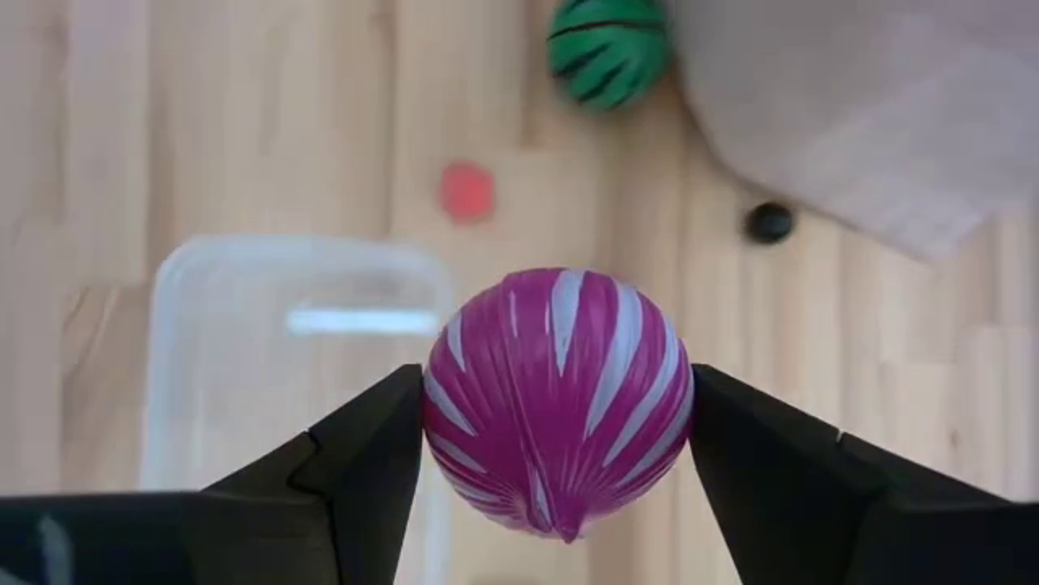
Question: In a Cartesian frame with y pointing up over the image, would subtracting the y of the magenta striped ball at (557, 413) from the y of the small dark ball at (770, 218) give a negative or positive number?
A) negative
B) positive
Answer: B

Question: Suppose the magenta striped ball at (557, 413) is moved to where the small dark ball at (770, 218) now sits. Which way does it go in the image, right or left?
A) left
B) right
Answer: B

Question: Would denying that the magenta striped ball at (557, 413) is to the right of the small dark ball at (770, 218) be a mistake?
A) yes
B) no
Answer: B

